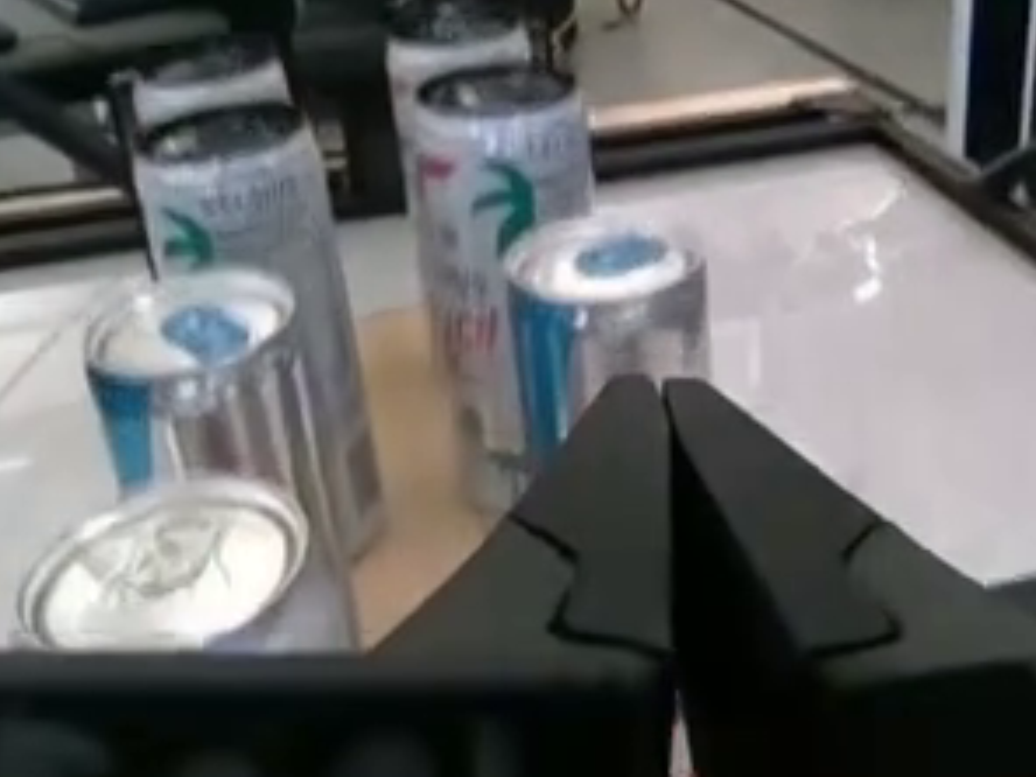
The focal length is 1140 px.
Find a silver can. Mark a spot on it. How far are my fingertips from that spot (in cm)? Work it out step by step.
Where the fingertips would meet: pixel (663, 428), depth: about 10.9 cm
Silver can: pixel (215, 71), depth: about 42.5 cm
Forward = object depth - fingertip depth = 42.5 - 10.9 = 31.6 cm
Right of the fingertips: about -13.7 cm
Down from the fingertips: about -8.0 cm
Total distance = sqrt(forward^2 + right^2 + down^2) = sqrt(31.6^2 + (-13.7)^2 + (-8.0)^2) = 35.4 cm
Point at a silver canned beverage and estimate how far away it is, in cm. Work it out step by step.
Pixel: (603, 274)
Opposite edges: (516, 348), (704, 331)
Size in pixels = sqrt((704 - 516)^2 + (348 - 331)^2) = 189 px
True size: about 4.9 cm
Distance from the camera = focal length * true size / size in pixels = 1140 * 4.9 / 189 = 29.6 cm
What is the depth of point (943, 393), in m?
0.551
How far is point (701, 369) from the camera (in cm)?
30.6
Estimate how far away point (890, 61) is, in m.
3.666
